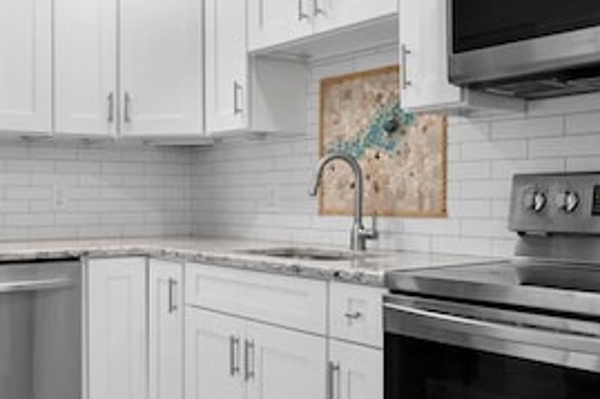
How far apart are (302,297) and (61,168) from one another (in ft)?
5.58

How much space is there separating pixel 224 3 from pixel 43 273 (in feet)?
4.51

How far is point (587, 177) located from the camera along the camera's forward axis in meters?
2.26

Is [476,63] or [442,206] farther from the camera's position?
[442,206]

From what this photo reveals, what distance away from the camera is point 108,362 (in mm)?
2974

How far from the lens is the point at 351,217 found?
123 inches

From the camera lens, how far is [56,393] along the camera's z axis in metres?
2.84

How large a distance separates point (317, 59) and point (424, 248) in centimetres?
98

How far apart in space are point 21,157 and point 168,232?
870 millimetres

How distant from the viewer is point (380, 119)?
2.97 metres

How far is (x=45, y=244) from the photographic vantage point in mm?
3137

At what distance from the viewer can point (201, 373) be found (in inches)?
110

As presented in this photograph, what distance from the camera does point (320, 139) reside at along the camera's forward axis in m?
3.25

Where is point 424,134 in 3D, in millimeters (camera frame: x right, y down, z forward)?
(425, -228, 2797)

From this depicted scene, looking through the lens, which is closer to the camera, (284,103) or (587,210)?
(587,210)

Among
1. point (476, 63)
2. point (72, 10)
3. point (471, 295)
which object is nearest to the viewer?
point (471, 295)

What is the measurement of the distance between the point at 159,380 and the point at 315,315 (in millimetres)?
1028

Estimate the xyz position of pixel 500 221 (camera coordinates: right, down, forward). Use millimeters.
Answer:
(619, 72, 2544)

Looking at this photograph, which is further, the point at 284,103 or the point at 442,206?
the point at 284,103

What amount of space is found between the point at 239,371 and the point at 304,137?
1.15 meters

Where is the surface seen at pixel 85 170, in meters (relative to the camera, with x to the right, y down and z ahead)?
(-1.05, -0.14, 3.60)

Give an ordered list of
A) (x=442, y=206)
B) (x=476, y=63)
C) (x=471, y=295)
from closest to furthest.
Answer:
(x=471, y=295) → (x=476, y=63) → (x=442, y=206)

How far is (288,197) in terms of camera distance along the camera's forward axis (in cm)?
340
